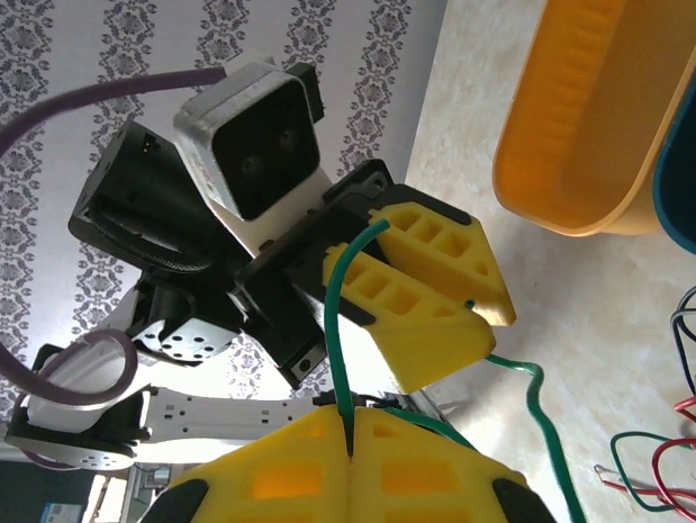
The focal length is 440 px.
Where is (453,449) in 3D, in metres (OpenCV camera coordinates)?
(0.017, 0.031, 0.073)

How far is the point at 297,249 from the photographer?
0.18 metres

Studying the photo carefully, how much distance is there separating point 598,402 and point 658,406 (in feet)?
0.16

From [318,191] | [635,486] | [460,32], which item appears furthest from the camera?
[460,32]

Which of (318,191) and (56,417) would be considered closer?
(318,191)

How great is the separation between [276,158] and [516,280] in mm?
356

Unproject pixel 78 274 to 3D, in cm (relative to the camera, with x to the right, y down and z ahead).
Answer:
(-45.7, 2.3, 73.9)

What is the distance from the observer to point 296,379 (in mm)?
201

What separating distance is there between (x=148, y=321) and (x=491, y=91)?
476 mm

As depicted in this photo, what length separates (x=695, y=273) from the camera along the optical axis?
0.29 m

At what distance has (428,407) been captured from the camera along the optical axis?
0.56 metres

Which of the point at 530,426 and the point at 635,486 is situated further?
the point at 530,426

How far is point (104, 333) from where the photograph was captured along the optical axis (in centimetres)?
32.8

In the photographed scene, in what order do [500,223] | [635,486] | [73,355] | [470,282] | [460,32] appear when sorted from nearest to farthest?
[470,282] < [635,486] < [73,355] < [500,223] < [460,32]

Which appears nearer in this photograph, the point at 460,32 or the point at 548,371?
the point at 548,371

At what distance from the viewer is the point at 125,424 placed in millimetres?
439

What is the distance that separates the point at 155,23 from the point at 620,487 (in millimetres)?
806

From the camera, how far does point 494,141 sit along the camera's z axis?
53.1cm

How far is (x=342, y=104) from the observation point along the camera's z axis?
779mm

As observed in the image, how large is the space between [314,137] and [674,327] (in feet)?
0.91

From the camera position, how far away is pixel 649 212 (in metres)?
0.29

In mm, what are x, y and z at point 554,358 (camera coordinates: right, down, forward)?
(183, 85, 390)

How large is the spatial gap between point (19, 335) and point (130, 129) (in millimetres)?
722
